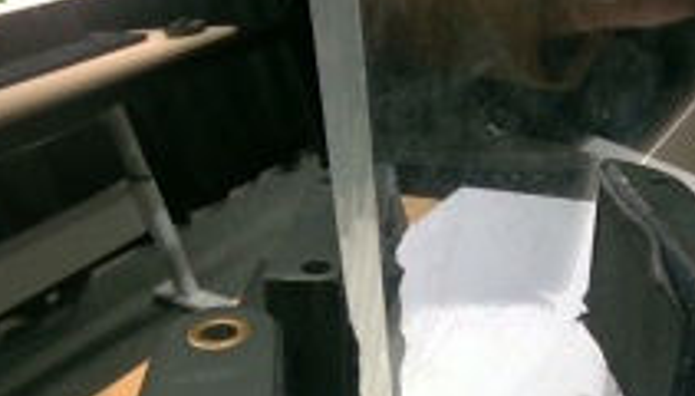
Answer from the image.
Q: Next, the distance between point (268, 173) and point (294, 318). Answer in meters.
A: 2.874 m.
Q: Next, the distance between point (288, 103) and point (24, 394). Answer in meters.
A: 1.425 m.
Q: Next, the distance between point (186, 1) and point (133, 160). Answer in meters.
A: 0.666 m.
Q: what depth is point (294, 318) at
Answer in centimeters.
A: 8.3 cm.
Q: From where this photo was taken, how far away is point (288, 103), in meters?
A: 2.883 m.
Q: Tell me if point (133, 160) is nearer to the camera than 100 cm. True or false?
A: False.
